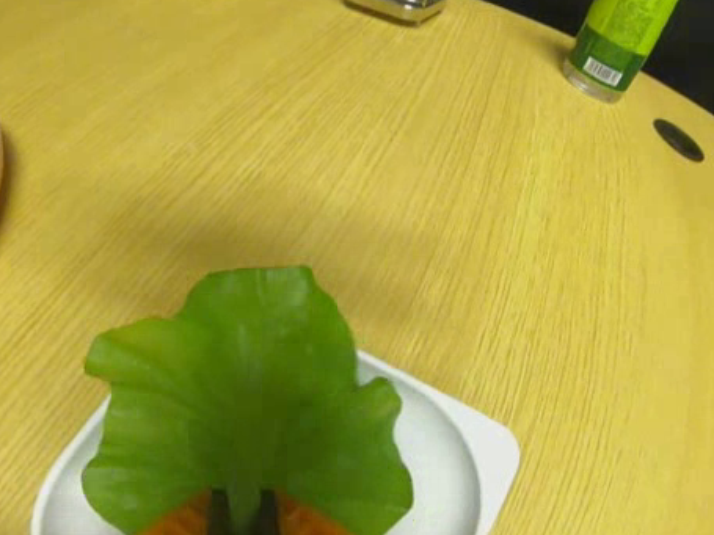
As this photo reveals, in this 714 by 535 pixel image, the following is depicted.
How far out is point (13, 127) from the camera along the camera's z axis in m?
0.252

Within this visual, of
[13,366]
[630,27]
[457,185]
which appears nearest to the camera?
[13,366]

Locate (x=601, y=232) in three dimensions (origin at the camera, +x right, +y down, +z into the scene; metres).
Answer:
(0.151, -0.026, 0.290)

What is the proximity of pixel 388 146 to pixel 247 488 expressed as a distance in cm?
22.5

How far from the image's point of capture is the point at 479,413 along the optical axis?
0.659 feet

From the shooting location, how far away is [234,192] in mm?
251

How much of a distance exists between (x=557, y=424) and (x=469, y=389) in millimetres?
47

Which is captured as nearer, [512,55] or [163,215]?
[163,215]

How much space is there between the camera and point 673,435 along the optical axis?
0.217 metres

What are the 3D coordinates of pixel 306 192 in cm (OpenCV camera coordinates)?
(-2.5, -4.4, 26.0)

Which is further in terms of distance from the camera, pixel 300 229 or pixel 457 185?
pixel 457 185

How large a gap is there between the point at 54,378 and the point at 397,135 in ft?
0.789

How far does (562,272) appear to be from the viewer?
0.860 ft

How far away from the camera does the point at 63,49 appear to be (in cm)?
31.0

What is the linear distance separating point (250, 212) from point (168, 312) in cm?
7.2

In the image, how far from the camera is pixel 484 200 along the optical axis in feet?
0.926

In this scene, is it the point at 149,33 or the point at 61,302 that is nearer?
the point at 61,302

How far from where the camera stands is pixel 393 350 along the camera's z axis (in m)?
0.213

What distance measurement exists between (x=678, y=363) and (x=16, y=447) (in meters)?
0.326

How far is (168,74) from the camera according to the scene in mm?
304

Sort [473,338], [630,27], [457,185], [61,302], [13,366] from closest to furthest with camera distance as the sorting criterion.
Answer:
[13,366], [61,302], [473,338], [457,185], [630,27]

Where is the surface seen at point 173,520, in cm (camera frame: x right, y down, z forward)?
(-4.8, 8.1, 12.1)

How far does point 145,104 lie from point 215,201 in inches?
4.11
